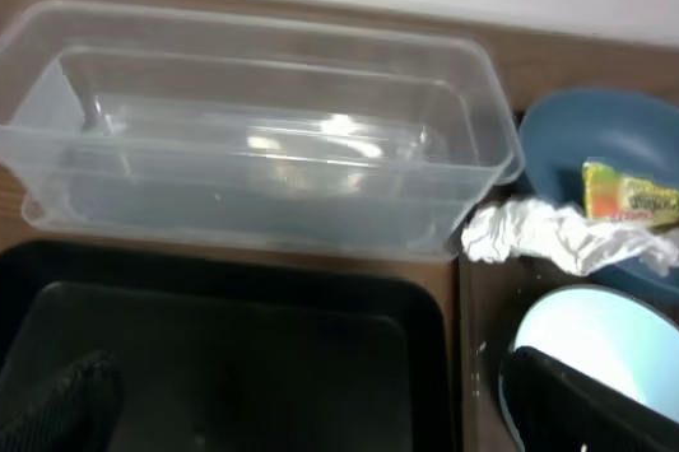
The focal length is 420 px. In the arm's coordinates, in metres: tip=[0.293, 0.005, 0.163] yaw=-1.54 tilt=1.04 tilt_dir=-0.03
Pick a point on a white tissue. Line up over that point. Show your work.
White tissue: pixel (526, 228)
Spot straight below the gripper: (277, 443)
Offset right in the picture ~ 0.160 m
Offset up in the picture ~ 0.128 m
Picture right, in the arm's axes = (cos(yaw), sin(yaw)) = (cos(-1.54), sin(-1.54)) = (0.031, -1.000)
Picture up, in the arm's axes = (-sin(yaw), cos(yaw)) = (1.000, 0.031)
Move = offset right * picture right + offset up * picture up = 0.160 * (0.031, -1.000) + 0.128 * (1.000, 0.031) = (0.133, -0.156) m
New position = tip + move = (0.293, 0.005) + (0.133, -0.156) = (0.426, -0.151) m
Length of the move = sqrt(0.133**2 + (-0.156)**2) = 0.205 m
Lined up already (within 0.02 m)? 0.205 >= 0.02, so no
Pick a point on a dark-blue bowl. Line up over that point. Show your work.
Dark-blue bowl: pixel (617, 127)
Spot straight below the gripper: (277, 443)
Offset right in the picture ~ 0.294 m
Offset up in the picture ~ 0.256 m
Picture right, in the arm's axes = (cos(yaw), sin(yaw)) = (cos(-1.54), sin(-1.54)) = (0.031, -1.000)
Picture up, in the arm's axes = (-sin(yaw), cos(yaw)) = (1.000, 0.031)
Move = offset right * picture right + offset up * picture up = 0.294 * (0.031, -1.000) + 0.256 * (1.000, 0.031) = (0.265, -0.286) m
New position = tip + move = (0.293, 0.005) + (0.265, -0.286) = (0.558, -0.281) m
Length of the move = sqrt(0.265**2 + (-0.286)**2) = 0.390 m
Lined up already (within 0.02 m)? 0.390 >= 0.02, so no
